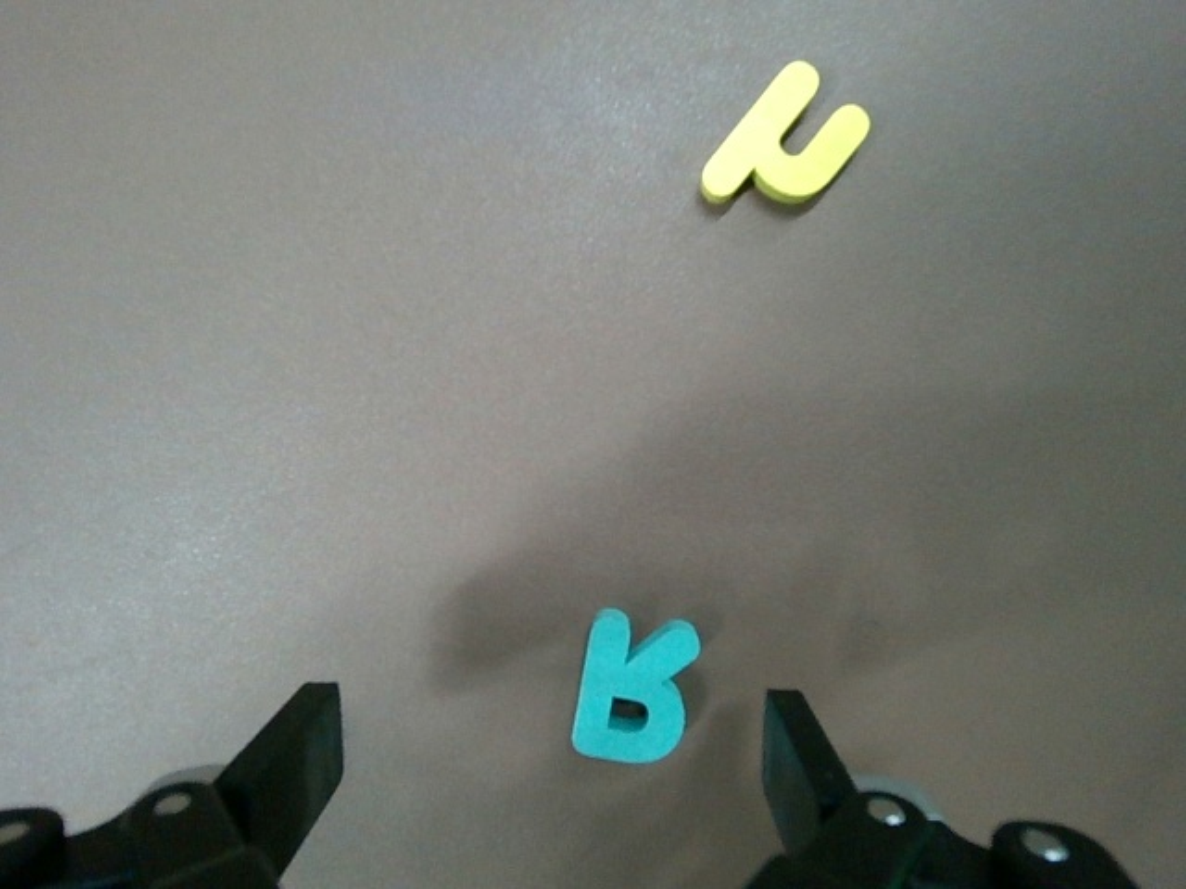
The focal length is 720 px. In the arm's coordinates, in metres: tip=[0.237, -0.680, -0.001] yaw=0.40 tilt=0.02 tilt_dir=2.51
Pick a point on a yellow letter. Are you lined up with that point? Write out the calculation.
Yellow letter: pixel (757, 143)
Going straight down, the gripper lands at: (556, 708)
Error right in the picture ≈ 0.047 m
Error up in the picture ≈ 0.129 m
Picture right, in the arm's axes = (cos(yaw), sin(yaw)) = (cos(0.40), sin(0.40)) = (0.921, 0.389)
Picture up, in the arm's axes = (-sin(yaw), cos(yaw)) = (-0.389, 0.921)
Move = error right × picture right + error up × picture up = 0.047 × (0.921, 0.389) + 0.129 × (-0.389, 0.921) = (-0.007, 0.137) m
New position = tip + move = (0.237, -0.680) + (-0.007, 0.137) = (0.230, -0.543) m
Length of the move = √((-0.007)² + 0.137²) = 0.137 m
Lined up (within 0.02 m)? 0.137 ≥ 0.02, so no
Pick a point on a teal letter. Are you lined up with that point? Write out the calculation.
Teal letter: pixel (632, 688)
Going straight down, the gripper lands at: (556, 708)
Error right in the picture ≈ 0.018 m
Error up in the picture ≈ 0.009 m
Picture right, in the arm's axes = (cos(yaw), sin(yaw)) = (cos(0.40), sin(0.40)) = (0.921, 0.389)
Picture up, in the arm's axes = (-sin(yaw), cos(yaw)) = (-0.389, 0.921)
Move = error right × picture right + error up × picture up = 0.018 × (0.921, 0.389) + 0.009 × (-0.389, 0.921) = (0.013, 0.015) m
New position = tip + move = (0.237, -0.680) + (0.013, 0.015) = (0.250, -0.665) m
Length of the move = √(0.013² + 0.015²) = 0.01985 m
Lined up (within 0.02 m)? 0.01985 < 0.02, so yes
